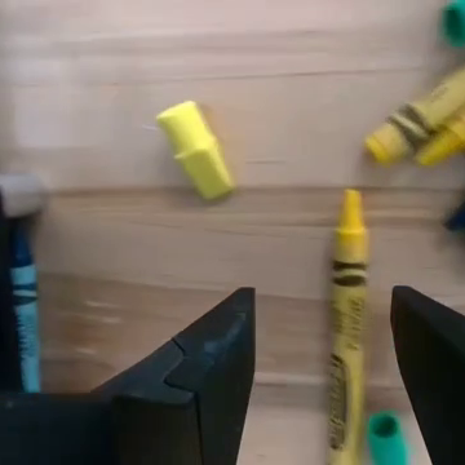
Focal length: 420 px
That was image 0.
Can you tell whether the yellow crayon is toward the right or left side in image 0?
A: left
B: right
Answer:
B
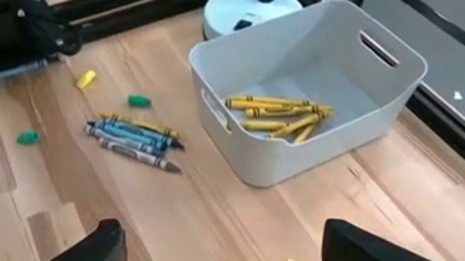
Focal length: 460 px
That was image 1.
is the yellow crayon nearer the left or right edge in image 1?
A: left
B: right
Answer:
A
